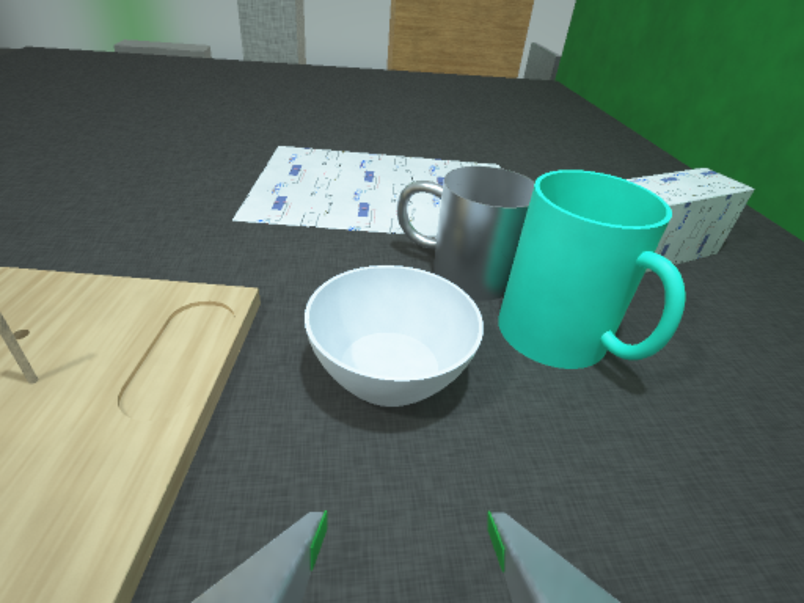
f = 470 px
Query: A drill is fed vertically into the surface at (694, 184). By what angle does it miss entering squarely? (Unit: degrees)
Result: 0
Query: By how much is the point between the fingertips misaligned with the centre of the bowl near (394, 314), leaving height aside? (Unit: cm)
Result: 14.9
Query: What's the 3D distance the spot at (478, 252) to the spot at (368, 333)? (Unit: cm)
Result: 10.5
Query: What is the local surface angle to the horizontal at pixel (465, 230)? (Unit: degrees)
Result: 89
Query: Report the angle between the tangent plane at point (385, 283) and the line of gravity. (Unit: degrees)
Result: 17
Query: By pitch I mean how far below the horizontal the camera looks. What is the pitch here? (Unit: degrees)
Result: 37
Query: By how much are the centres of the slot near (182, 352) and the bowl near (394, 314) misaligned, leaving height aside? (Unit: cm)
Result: 13.1
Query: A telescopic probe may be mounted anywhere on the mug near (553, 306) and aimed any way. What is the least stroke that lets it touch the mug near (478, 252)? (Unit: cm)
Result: 0.6
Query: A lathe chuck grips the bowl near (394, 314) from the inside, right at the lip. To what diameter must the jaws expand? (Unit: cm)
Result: 10.4
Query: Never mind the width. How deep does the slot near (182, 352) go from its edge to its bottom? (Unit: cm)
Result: 0.4
